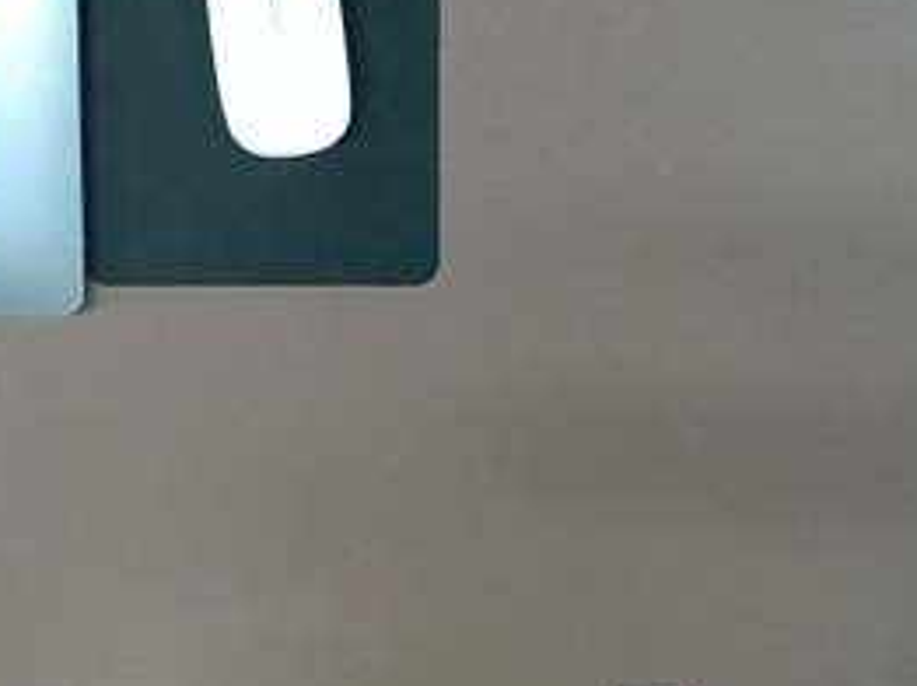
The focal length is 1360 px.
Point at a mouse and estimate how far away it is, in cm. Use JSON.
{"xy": [281, 26], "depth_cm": 59.2}
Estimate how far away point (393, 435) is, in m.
0.64
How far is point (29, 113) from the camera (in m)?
0.62
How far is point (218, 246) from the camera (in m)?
0.63
